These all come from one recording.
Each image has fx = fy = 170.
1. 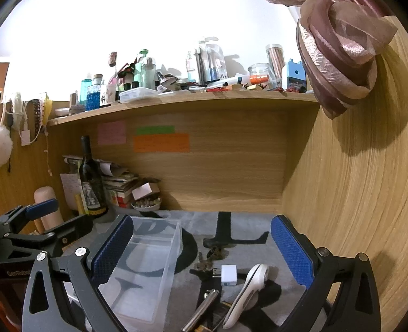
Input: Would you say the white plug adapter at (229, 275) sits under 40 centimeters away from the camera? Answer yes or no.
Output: Yes.
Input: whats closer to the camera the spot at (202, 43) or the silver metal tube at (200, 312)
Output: The silver metal tube at (200, 312) is closest.
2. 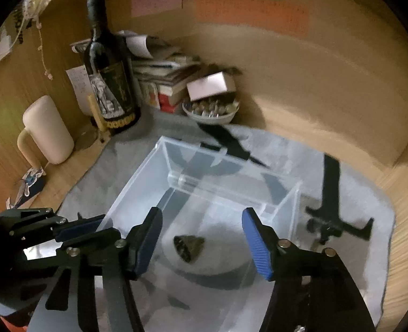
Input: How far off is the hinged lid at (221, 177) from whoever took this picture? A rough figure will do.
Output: Looks like 19 centimeters.
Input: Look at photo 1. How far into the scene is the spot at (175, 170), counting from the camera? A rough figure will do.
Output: Close to 55 centimeters.
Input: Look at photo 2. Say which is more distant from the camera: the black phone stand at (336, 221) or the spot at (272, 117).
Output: The spot at (272, 117), it's more distant.
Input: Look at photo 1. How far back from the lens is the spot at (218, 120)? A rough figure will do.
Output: It's about 49 centimeters away.
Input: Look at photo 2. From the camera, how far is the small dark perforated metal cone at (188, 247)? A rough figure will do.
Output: It's about 17 centimeters away.
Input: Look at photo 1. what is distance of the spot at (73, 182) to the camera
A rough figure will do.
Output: Approximately 44 centimeters.
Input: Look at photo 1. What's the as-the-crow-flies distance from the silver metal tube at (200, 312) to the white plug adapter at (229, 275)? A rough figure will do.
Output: About 9 centimeters, straight-line.
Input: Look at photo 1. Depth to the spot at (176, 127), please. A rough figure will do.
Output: Close to 52 centimeters.
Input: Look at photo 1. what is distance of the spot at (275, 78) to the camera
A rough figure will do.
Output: 35 centimeters or so.
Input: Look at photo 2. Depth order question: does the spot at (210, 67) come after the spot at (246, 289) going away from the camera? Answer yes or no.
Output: Yes.
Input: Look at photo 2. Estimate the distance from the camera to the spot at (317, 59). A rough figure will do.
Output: The depth is 19 centimeters.
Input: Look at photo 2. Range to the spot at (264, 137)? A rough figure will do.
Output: About 29 centimeters.
